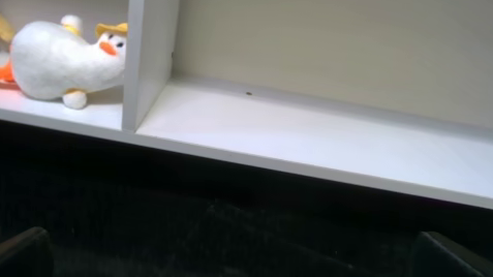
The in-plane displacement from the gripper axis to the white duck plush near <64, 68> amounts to 14.3 centimeters left and 2.1 centimeters down.
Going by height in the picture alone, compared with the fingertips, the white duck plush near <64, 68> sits higher.
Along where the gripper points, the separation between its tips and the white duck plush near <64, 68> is 23.0 centimeters.
